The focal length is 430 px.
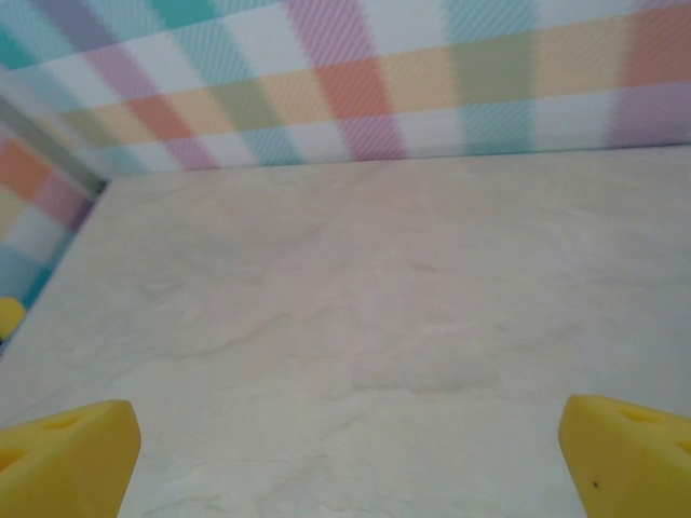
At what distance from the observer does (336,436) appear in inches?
18.14

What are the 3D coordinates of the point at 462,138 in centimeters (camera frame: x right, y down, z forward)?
(17.0, -17.0, 58.9)

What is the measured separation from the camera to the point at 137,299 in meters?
0.677

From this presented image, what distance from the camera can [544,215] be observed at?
20.16 inches

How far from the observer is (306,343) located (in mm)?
533

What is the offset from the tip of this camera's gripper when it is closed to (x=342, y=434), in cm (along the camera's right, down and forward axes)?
(0.1, 15.4, 36.6)

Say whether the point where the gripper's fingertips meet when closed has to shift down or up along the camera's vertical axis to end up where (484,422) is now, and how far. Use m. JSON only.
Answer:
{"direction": "down", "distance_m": 0.126}

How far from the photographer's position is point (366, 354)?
0.498 metres

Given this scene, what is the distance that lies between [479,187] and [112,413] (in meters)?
0.549

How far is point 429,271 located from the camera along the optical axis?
52.6 cm

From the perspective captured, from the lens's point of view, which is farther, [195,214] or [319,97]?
[195,214]

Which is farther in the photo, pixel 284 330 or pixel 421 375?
pixel 284 330

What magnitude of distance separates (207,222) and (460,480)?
0.536m

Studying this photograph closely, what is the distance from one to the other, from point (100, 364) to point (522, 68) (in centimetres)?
69.7

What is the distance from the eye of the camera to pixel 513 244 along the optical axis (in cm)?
50.6

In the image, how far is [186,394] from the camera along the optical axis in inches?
21.79

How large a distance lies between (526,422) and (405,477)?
12.9cm

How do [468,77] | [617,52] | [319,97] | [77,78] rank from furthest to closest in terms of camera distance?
[77,78], [319,97], [468,77], [617,52]

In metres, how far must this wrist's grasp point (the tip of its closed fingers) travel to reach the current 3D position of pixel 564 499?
0.376

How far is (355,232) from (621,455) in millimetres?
529

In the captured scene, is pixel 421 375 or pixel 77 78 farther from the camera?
pixel 77 78

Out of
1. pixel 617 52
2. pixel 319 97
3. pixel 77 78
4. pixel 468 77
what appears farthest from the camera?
pixel 77 78

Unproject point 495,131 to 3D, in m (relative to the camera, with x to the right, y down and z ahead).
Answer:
(0.206, -0.173, 0.563)

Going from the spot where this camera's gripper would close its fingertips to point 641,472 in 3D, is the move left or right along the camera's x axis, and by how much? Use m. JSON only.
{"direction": "right", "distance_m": 0.048}

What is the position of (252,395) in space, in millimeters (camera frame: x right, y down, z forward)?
(-109, 166, 520)

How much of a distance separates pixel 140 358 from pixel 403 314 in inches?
15.19

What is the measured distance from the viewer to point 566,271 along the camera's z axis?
0.468 metres
